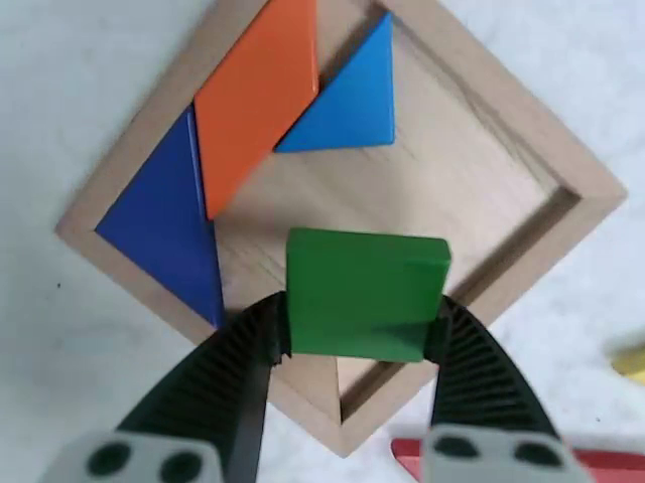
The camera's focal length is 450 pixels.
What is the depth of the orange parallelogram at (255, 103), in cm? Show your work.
Physical size ≈ 2.5 cm
Opposite edges: (213, 71), (288, 129)
Size in pixels = sqrt((288 - 213)^2 + (129 - 71)^2) = 95 px
Distance from the camera = focal length * physical size / size in pixels = 450 * 2.5 / 95 = 11.8 cm
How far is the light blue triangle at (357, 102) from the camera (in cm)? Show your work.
Physical size ≈ 2.3 cm
Opposite edges: (329, 80), (394, 131)
Size in pixels = sqrt((394 - 329)^2 + (131 - 80)^2) = 83 px
Distance from the camera = focal length * physical size / size in pixels = 450 * 2.3 / 83 = 12.5 cm
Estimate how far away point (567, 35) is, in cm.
12.8
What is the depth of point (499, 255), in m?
0.14
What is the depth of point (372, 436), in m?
0.16
